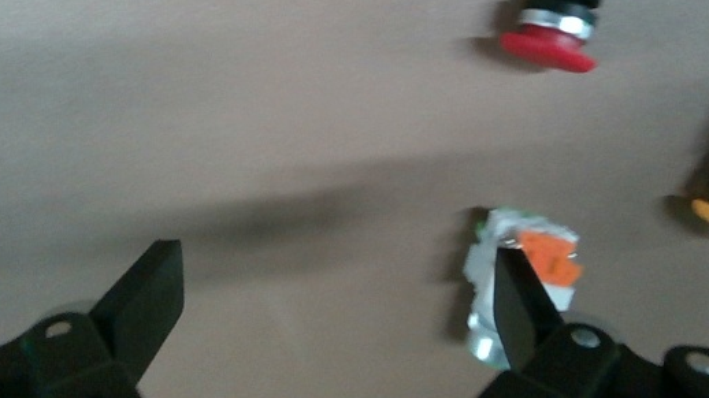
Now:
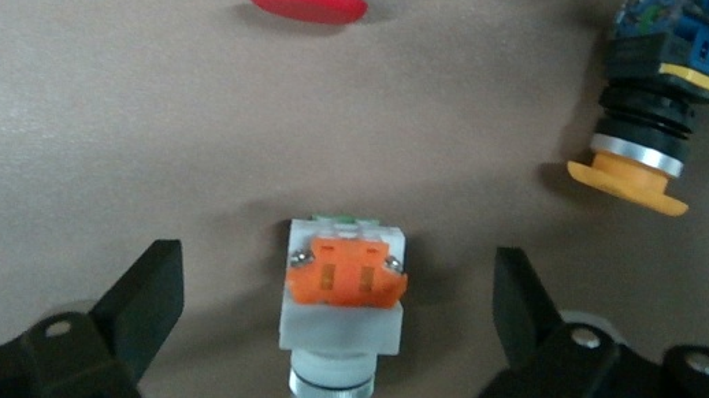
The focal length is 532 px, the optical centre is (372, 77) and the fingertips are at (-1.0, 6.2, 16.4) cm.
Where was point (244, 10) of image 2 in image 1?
[478, 42]
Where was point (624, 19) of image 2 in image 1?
out of view
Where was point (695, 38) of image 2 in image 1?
out of view
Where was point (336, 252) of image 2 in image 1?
[535, 242]
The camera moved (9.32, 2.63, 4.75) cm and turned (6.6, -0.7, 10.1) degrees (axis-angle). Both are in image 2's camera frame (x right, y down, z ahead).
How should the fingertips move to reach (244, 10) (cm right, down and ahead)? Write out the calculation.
In image 1: (478, 42)
Lens distortion: small
With the camera's turn undone = (478, 42) rotated by (-6.6, 0.7, -10.1) degrees = (482, 84)
Disparity in x = 482 − 244 = 238 px
Pixels from centre = 482 − 372 = 110 px
Depth = (focal length × move right − pixels from centre × move ahead) / disparity = (532 × 9.32 − 110 × 4.75) / 238 = (4958.24 − 522.5) / 238 = 4435.74 / 238 = 18.6 cm
Right of the camera = (x − centre x) × depth / focal length = (244 − 372) × 18.6 / 532 = -4.5 cm
Down from the camera = (y − centre y) × depth / focal length = (10 − 77) × 18.6 / 532 = -2.3 cm
From the fingertips = (right, down, depth) − fingertips = (-4.5, -2.3, 18.6) − (-1.0, 6.2, 16.4) = (-3.5, -8.5, 2.2) cm
Between the fingers? no
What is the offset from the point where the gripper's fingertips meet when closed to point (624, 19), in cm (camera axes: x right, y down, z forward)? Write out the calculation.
In image 1: out of view, so can't triangulate
Estimated depth ≈ 19.3 cm
Right of the camera = (x − centre x) × depth / focal length = (624 − 372) × 19.3 / 532 = 9.1 cm
Down from the camera = (y − centre y) × depth / focal length = (19 − 77) × 19.3 / 532 = -2.1 cm
From the fingertips = (right, down, depth) − fingertips = (9.1, -2.1, 19.3) − (-1.0, 6.2, 16.4) = (10.1, -8.3, 2.9) cm
Between the fingers? no
